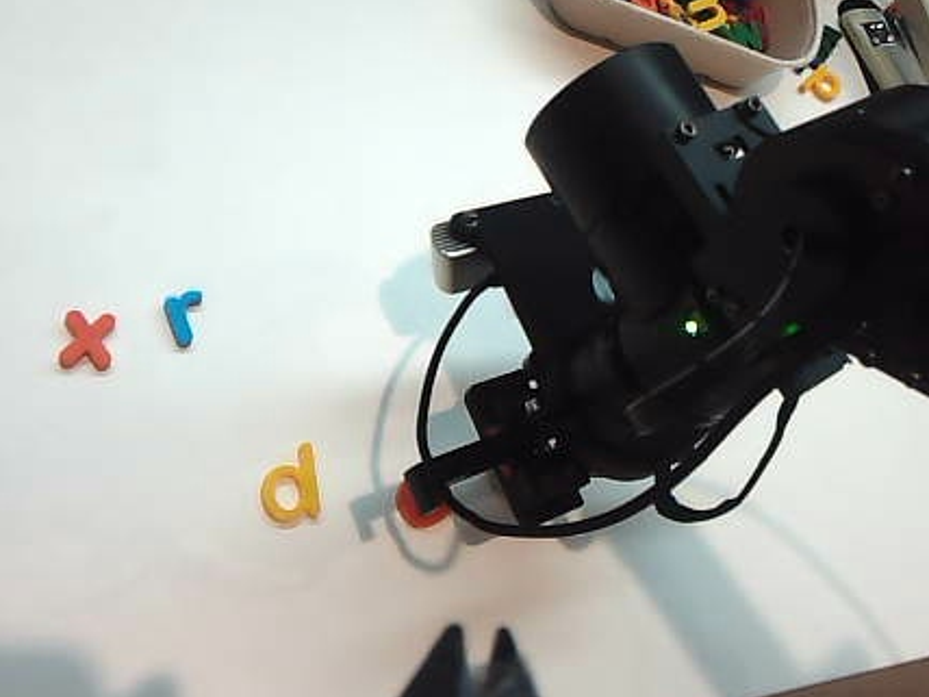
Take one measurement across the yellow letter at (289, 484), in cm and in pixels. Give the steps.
Actual span: about 2.3 cm
Opposite edges: (260, 488), (316, 482)
Span in the image = sqrt((316 - 260)^2 + (488 - 482)^2) = 56 px
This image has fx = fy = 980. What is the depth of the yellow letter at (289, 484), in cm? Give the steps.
Depth = focal length * actual span / span in the image = 980 * 2.3 / 56 = 40.2 cm
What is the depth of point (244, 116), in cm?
49.6
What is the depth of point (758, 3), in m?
0.675
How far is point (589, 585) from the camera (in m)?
0.459
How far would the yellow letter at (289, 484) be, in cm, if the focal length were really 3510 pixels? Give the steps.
Depth = focal length * actual span / span in the image = 3510 * 2.3 / 56 = 144.2 cm
